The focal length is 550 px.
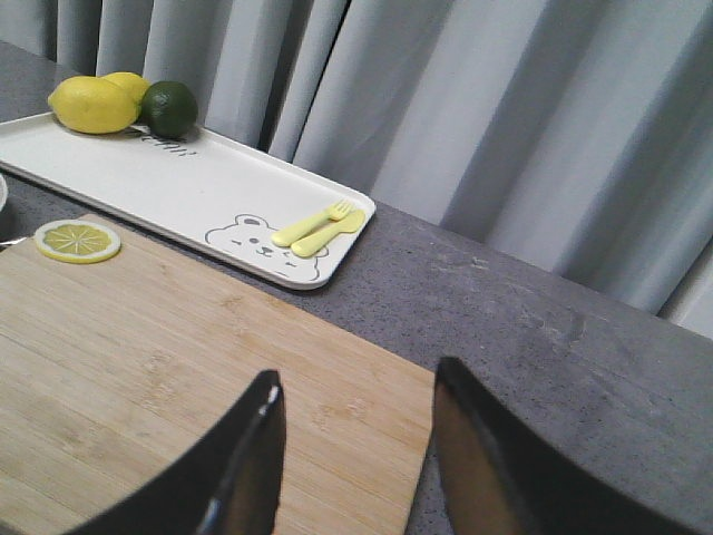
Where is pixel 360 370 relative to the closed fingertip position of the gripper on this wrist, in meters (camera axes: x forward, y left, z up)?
(0.279, -0.002, -0.052)

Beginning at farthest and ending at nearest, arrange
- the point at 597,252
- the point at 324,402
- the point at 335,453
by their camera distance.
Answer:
the point at 597,252 > the point at 324,402 > the point at 335,453

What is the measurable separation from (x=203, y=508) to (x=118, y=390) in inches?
11.01

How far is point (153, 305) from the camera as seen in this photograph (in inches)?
15.25

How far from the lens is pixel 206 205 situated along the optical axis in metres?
0.570

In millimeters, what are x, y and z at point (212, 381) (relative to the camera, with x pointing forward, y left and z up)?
(343, 88, -79)

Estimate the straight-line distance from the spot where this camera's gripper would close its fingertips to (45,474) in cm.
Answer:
22.1

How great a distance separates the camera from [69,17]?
80.2 centimetres

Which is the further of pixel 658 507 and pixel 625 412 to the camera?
pixel 625 412

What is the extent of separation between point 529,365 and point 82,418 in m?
0.372

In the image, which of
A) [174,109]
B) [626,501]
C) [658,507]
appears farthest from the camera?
[174,109]

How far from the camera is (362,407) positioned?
36.3 cm

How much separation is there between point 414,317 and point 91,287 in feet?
0.908

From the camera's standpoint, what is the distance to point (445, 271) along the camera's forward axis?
0.619 meters

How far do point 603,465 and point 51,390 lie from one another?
380mm

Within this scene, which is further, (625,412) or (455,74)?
(455,74)

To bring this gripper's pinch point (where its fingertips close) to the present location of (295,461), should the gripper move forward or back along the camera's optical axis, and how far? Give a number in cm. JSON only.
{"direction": "forward", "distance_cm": 19.3}

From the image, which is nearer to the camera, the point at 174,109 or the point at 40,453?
the point at 40,453

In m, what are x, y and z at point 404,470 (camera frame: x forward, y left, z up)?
(0.327, -0.031, -0.128)

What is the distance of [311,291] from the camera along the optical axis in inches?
19.65

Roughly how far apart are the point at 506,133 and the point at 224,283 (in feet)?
1.410

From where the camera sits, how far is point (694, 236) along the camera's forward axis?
2.154ft

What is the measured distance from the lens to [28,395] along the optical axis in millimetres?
296

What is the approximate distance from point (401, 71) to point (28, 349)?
557 mm

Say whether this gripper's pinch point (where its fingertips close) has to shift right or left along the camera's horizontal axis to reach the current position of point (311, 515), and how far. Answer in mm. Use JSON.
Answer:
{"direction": "left", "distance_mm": 24}

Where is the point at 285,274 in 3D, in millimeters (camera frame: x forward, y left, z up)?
(502, 62, -18)

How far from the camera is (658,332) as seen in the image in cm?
65.4
